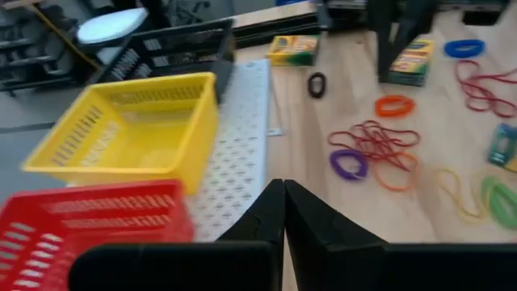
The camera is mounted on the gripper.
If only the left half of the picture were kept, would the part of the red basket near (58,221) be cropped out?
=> no
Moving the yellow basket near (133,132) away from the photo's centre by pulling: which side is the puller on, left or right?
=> left
